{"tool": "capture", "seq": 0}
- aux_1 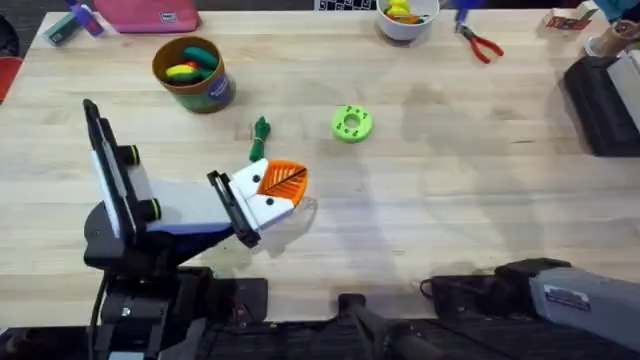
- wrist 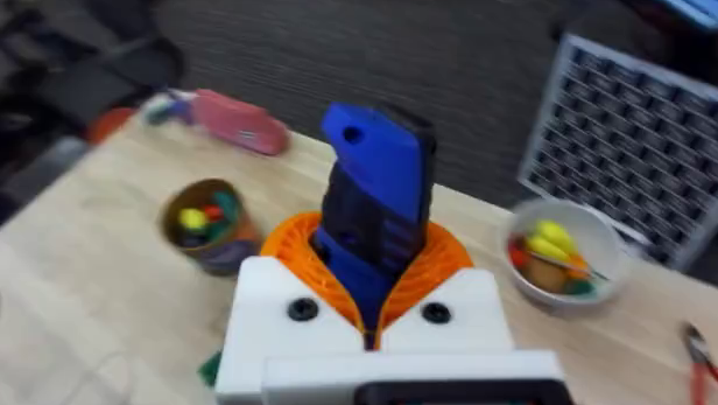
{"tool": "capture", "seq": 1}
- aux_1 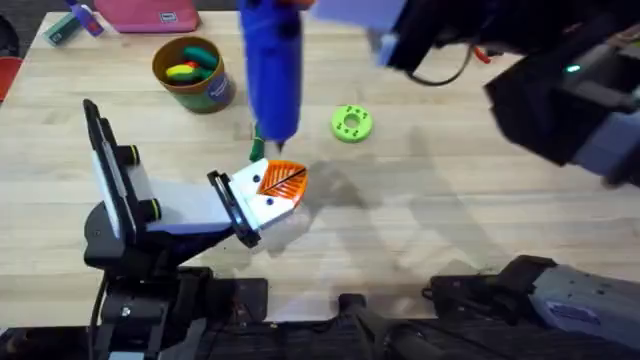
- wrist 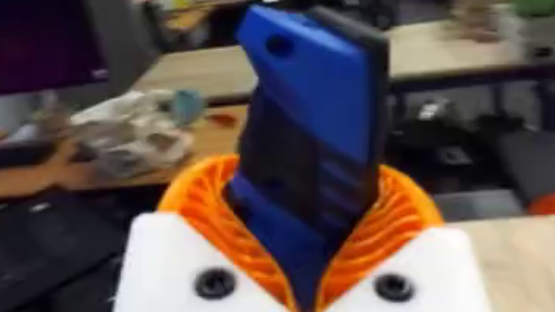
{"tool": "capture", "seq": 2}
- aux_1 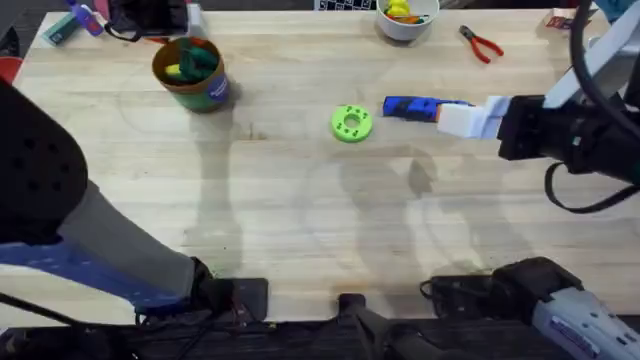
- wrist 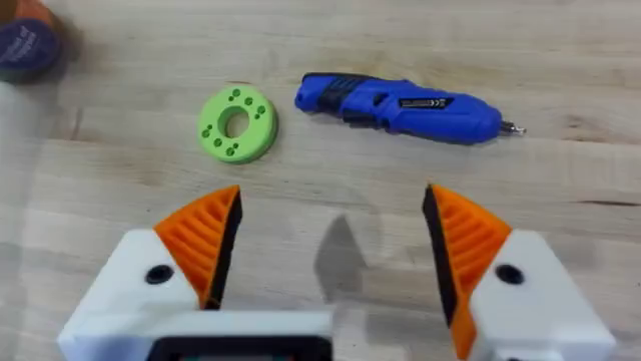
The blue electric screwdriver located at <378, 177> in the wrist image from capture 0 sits 16 cm from the camera.
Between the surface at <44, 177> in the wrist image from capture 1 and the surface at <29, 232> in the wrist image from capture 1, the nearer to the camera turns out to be the surface at <29, 232> in the wrist image from capture 1.
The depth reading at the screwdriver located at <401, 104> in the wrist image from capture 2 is 35 cm.
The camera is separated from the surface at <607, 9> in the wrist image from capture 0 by 254 cm.
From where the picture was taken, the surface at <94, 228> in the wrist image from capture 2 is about 44 cm away.
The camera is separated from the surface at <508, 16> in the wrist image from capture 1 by 213 cm.
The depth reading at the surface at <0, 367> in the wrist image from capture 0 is 67 cm.
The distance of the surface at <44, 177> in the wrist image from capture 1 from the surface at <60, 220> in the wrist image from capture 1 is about 54 cm.
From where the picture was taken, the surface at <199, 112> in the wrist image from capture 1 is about 178 cm away.
